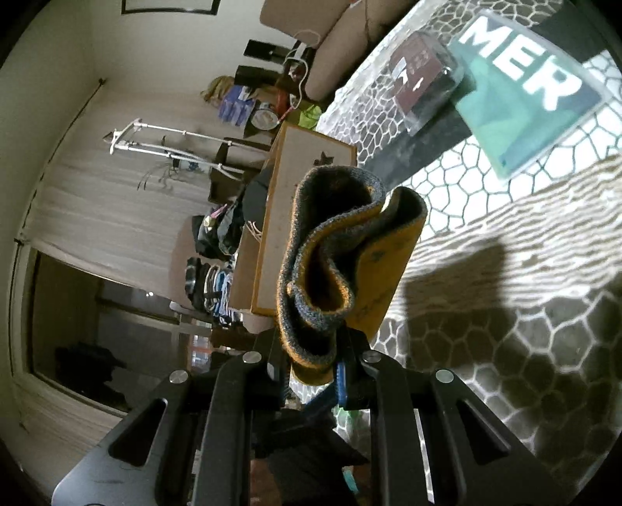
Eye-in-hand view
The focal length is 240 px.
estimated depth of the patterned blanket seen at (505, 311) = 141 mm
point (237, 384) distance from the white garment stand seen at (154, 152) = 1584 mm
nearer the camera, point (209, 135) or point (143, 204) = point (143, 204)
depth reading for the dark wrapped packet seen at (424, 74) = 205 mm
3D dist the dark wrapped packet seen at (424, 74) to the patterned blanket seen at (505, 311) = 267 mm
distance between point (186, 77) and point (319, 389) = 2489 mm
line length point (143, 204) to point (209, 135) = 815 mm
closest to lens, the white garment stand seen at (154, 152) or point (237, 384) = point (237, 384)
